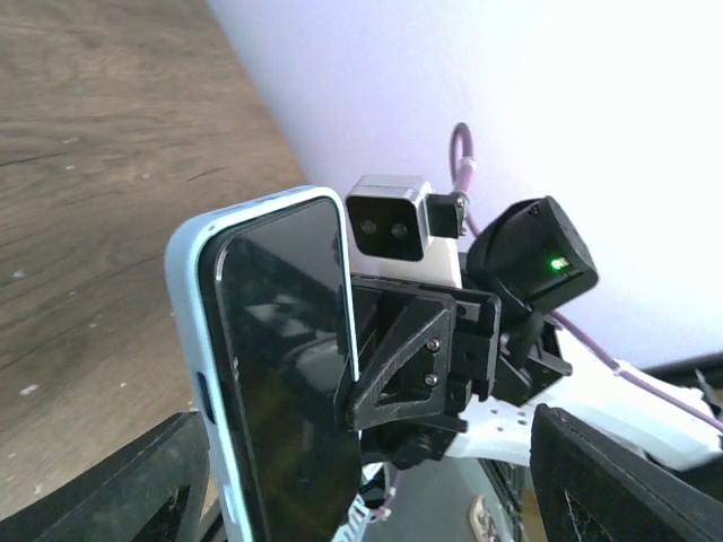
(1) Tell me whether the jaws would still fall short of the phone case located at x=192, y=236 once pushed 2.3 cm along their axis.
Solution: Yes.
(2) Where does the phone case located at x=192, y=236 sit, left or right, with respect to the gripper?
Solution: left
